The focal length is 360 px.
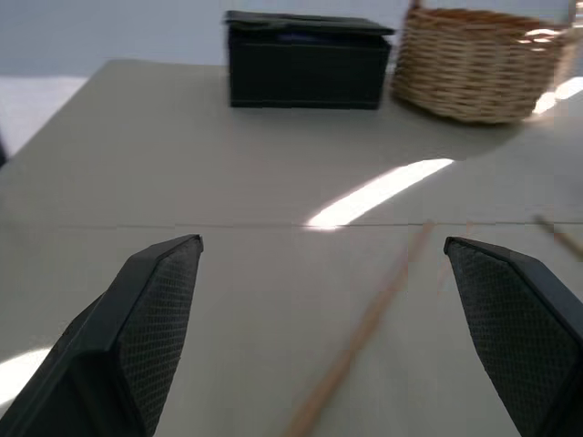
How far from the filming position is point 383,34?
0.43 m

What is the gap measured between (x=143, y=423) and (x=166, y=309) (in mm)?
21

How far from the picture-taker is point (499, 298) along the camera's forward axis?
0.08m

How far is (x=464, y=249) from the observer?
0.09 metres

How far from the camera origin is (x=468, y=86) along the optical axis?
0.43 m

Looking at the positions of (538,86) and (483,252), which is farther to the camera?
(538,86)

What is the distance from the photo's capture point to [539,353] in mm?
64

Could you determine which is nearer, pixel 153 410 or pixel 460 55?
pixel 153 410

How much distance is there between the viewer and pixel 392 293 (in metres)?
0.22

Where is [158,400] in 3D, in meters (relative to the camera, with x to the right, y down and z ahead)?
(-0.026, 0.035, 0.071)

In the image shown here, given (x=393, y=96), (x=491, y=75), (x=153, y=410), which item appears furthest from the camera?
(x=393, y=96)

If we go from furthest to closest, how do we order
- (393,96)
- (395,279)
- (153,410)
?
(393,96) > (395,279) > (153,410)

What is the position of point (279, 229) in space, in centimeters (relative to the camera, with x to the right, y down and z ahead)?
(-0.9, 0.7, 27.7)

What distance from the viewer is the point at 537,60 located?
1.344 feet

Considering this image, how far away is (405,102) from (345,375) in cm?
44.5

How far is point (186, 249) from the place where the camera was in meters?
0.09

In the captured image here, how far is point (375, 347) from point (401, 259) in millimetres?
84

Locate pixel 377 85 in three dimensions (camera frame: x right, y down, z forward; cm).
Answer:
(11.1, -17.6, 46.5)

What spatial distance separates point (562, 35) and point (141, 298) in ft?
1.75

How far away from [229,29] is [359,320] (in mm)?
380

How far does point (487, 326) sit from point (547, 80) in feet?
1.60

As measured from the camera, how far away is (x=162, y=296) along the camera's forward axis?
0.07 m

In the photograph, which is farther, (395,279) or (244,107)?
(244,107)
